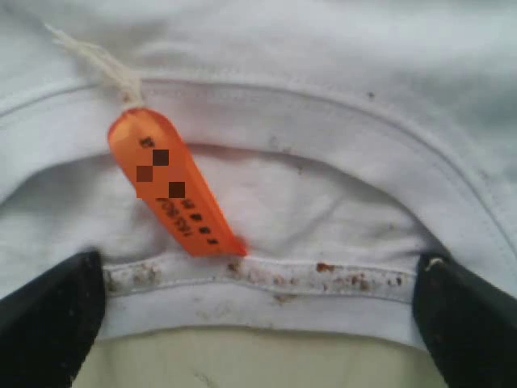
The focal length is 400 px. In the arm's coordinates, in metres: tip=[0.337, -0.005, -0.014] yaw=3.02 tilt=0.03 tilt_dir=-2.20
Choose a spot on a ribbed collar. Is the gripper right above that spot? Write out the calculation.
Ribbed collar: at (266, 284)
Where the gripper would land: (262, 271)
Offset right in the picture ≈ 0.002 m
Offset up in the picture ≈ -0.005 m
Picture right, in the arm's axes = (cos(yaw), sin(yaw)) = (cos(3.02), sin(3.02)) = (-0.993, 0.121)
Picture up, in the arm's axes = (-sin(yaw), cos(yaw)) = (-0.121, -0.993)
Move = offset right · picture right + offset up · picture up = 0.002 · (-0.993, 0.121) + (-0.005) · (-0.121, -0.993) = (-0.001, 0.005) m
Goal = tip + move = (0.337, -0.005) + (-0.001, 0.005) = (0.336, 0.000) m
Distance to move = √((-0.001)² + 0.005²) = 0.005 m
Lined up (within 0.02 m)? 0.005 < 0.02, so yes
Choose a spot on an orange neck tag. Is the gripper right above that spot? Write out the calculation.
Orange neck tag: at (174, 186)
Where the gripper would land: (262, 271)
Offset right in the picture ≈ -0.023 m
Offset up in the picture ≈ 0.032 m
Picture right, in the arm's axes = (cos(yaw), sin(yaw)) = (cos(3.02), sin(3.02)) = (-0.993, 0.121)
Picture up, in the arm's axes = (-sin(yaw), cos(yaw)) = (-0.121, -0.993)
Move = offset right · picture right + offset up · picture up = -0.023 · (-0.993, 0.121) + 0.032 · (-0.121, -0.993) = (0.019, -0.035) m
Goal = tip + move = (0.337, -0.005) + (0.019, -0.035) = (0.356, -0.040) m
Distance to move = √(0.019² + (-0.035)²) = 0.040 m
Lined up (within 0.02 m)? 0.040 ≥ 0.02, so no
